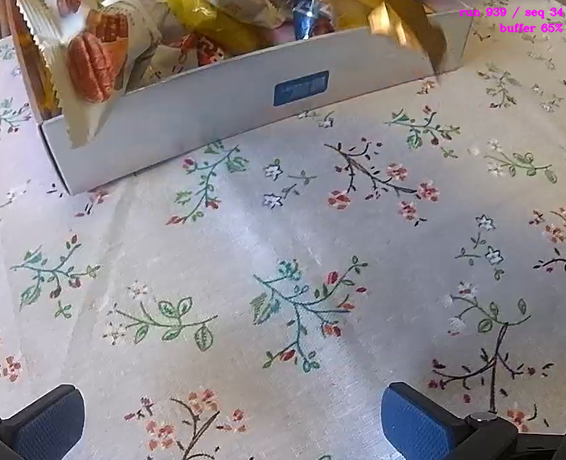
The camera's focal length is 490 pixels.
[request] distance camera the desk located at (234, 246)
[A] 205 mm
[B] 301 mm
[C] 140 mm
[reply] [A]
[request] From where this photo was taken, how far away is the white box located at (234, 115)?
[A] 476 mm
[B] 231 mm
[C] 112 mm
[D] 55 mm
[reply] [B]
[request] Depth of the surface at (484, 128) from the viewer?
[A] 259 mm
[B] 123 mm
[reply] [A]
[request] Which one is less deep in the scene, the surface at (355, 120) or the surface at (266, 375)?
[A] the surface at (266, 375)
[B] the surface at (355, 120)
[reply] [A]
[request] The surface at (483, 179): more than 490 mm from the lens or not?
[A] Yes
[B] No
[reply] [B]
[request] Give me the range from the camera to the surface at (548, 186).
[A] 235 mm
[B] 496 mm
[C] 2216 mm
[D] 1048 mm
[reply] [A]
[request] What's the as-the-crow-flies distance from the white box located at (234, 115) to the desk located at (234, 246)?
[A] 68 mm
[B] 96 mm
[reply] [A]
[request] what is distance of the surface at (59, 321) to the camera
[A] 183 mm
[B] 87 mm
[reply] [A]
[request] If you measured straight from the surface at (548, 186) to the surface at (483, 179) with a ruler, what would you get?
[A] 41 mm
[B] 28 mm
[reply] [A]
